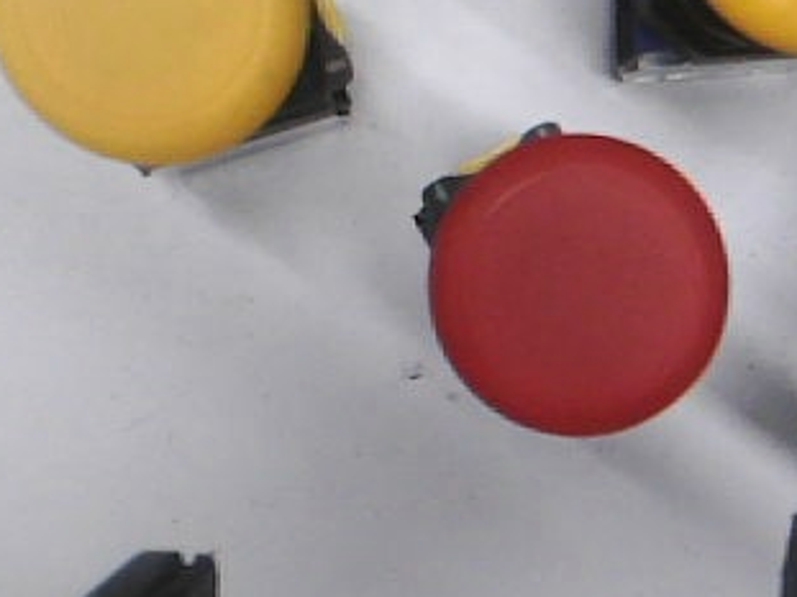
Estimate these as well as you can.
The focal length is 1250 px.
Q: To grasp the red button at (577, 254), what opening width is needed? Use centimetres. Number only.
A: 3.7
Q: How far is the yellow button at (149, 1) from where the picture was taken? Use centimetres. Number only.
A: 15.0
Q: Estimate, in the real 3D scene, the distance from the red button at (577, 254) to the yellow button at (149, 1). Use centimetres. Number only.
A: 6.0
